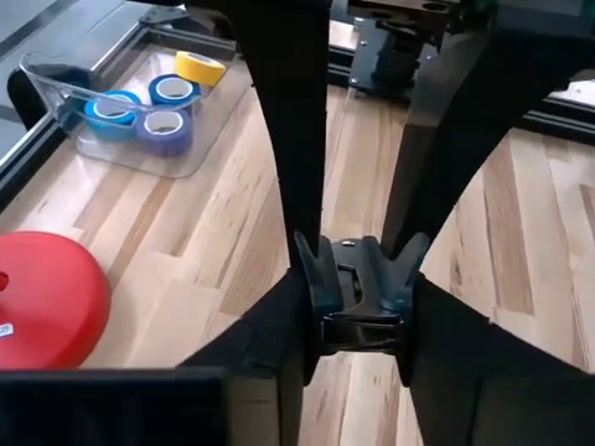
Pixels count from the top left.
**Question:** Give the depth of the spot at 94,47 relative to the camera. No need to be exact. Reply in plain English.
**Answer:** Approximately 21 in.

**Question:** Give the depth of the spot at 508,301 relative to the camera. No need to be exact. Reply in plain English.
**Answer:** Approximately 16 in.

**Question:** Give the depth of the spot at 216,136 relative to the camera. No need to be exact. Reply in plain English.
**Answer:** Approximately 20 in.

**Question:** Give the depth of the spot at 558,122 relative to the camera. No need to be exact. Reply in plain English.
**Answer:** Approximately 23 in.

